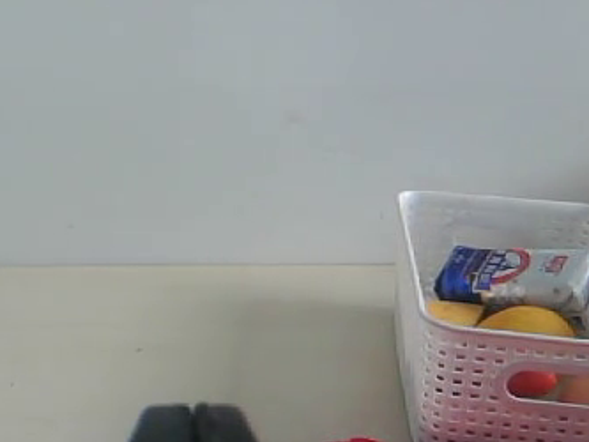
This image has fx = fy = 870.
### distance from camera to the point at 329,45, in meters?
0.65

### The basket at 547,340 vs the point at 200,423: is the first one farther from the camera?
yes

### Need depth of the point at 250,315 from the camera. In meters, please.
0.64

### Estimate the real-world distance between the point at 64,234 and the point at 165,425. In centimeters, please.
60

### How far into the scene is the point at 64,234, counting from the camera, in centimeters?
68

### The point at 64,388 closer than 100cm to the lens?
yes

